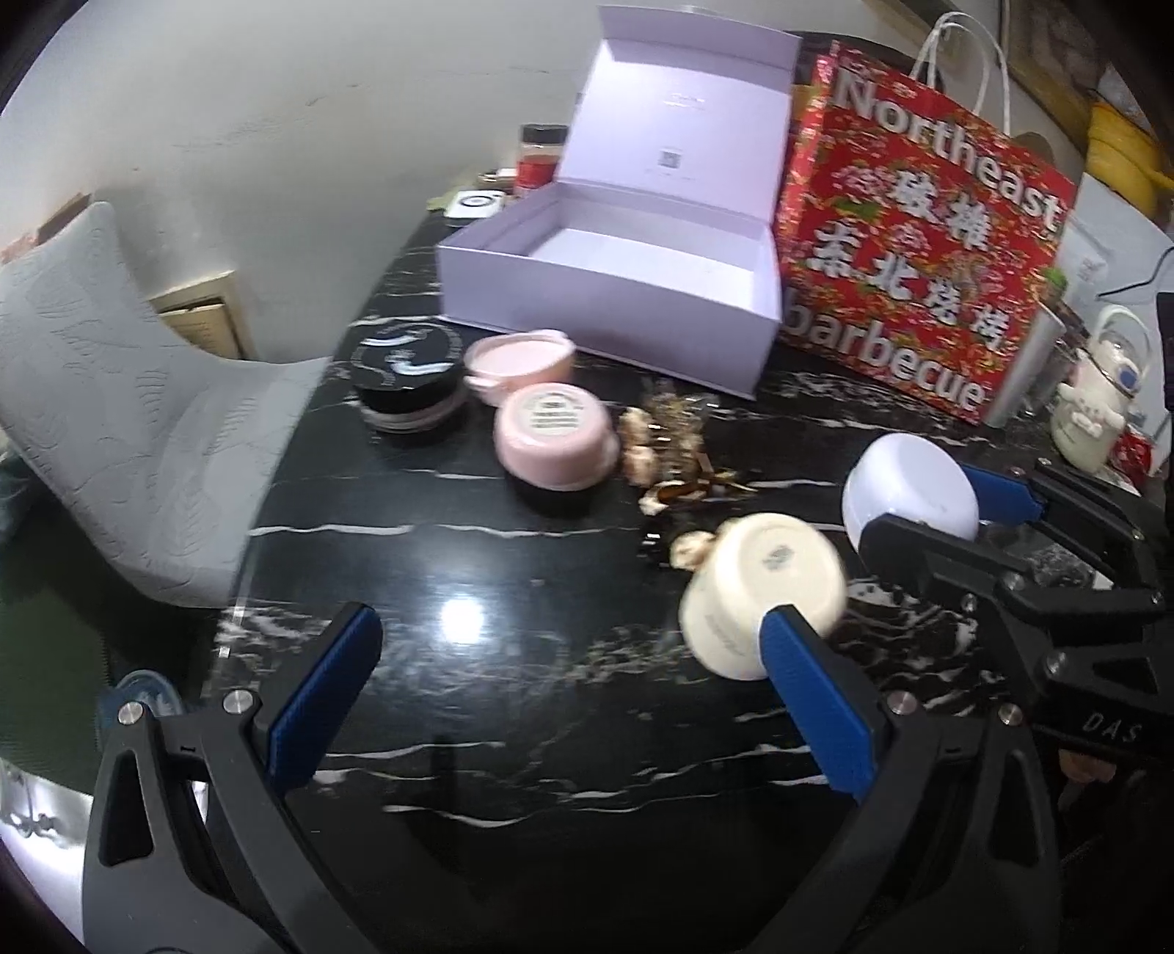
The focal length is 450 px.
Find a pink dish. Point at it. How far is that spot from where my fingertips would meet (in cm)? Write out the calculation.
Where the fingertips would meet: at (571, 588), depth ≈ 13.1 cm
Pink dish: at (556, 439), depth ≈ 18.9 cm
Ahead = object depth − fingertip depth = 18.9 − 13.1 = 5.8 cm
Right of the fingertips ≈ -0.7 cm
Down from the fingertips ≈ -4.8 cm
Distance = √(ahead² + right² + down²) = √(5.8² + (-0.7)² + (-4.8)²) = 7.6 cm
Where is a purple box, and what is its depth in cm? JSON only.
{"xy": [646, 253], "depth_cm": 40.4}
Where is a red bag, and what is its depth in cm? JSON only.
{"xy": [919, 227], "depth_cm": 21.7}
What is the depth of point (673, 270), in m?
0.382
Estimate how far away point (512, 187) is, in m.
0.521
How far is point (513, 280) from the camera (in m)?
0.264
